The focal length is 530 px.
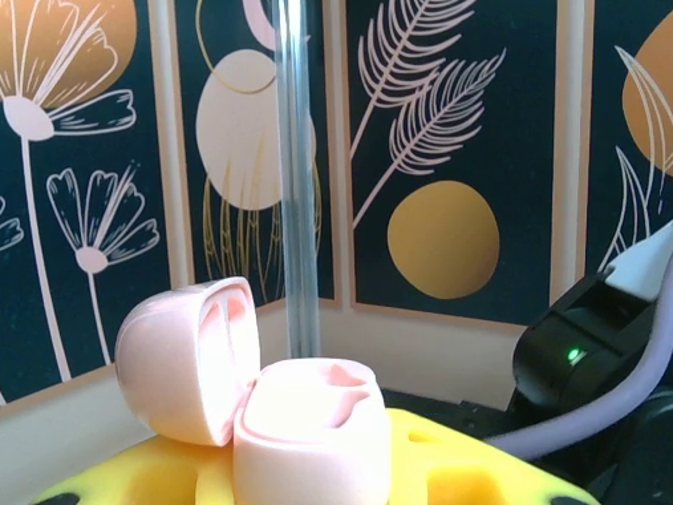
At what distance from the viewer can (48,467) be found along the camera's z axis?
0.58 m

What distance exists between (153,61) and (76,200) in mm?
211

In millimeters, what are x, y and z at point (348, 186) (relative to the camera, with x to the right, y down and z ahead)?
(19, -109, 875)

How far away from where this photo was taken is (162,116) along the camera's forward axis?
68.3 cm

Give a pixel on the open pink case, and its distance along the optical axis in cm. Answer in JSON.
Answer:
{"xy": [311, 443], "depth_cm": 6.0}

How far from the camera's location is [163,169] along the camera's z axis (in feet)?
2.27

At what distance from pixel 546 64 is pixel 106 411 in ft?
2.33

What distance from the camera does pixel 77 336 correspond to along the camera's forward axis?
0.60 meters

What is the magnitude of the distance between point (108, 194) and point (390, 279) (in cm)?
45.2

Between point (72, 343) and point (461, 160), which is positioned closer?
point (72, 343)

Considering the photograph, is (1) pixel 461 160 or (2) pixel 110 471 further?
(1) pixel 461 160

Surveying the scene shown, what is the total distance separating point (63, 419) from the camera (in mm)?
591

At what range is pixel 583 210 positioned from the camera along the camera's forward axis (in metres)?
0.69

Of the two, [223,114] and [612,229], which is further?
[223,114]

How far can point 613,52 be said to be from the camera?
645mm

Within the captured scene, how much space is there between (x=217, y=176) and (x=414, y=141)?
0.30m

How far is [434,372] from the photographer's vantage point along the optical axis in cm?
84.2

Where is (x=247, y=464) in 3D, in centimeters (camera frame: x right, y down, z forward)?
(-1.1, 2.6, 6.3)
